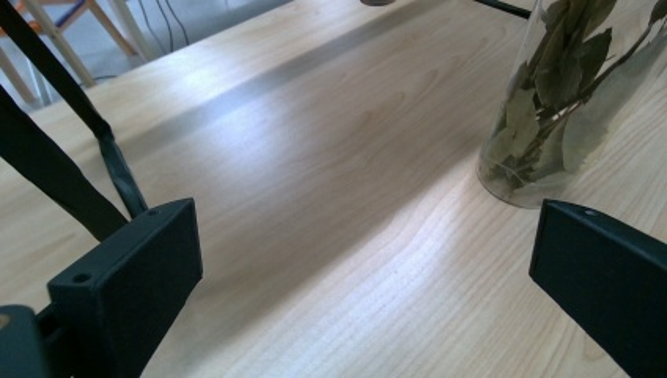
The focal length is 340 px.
From the camera's point of view, is the point at x=216, y=172 or the bay-leaf jar @ x=568, y=95 farther away?
[1] the bay-leaf jar @ x=568, y=95
[2] the point at x=216, y=172
Answer:
2
Which is the far one, the point at x=22, y=241 or the point at x=301, y=323?
[1] the point at x=22, y=241
[2] the point at x=301, y=323
Answer:
1
Estimate how far from the lens the point at x=315, y=164 is.
[1] 259 millimeters
[2] 57 millimeters
[3] 27 millimeters
[4] 122 millimeters
Answer:
1
How do the point at x=645, y=227 and the point at x=276, y=134 compare, which is closer to the camera?
[1] the point at x=645, y=227
[2] the point at x=276, y=134
Answer:
1
Using depth, how far is the point at x=276, y=134 from the bay-leaf jar @ x=568, y=95?
[1] 143 millimeters
[2] 286 millimeters
[3] 202 millimeters
Answer:
3
Could you estimate how far the point at x=120, y=133 is from the camera?
[1] 471 millimeters
[2] 1128 millimeters
[3] 304 millimeters
[4] 729 millimeters
Answer:
3
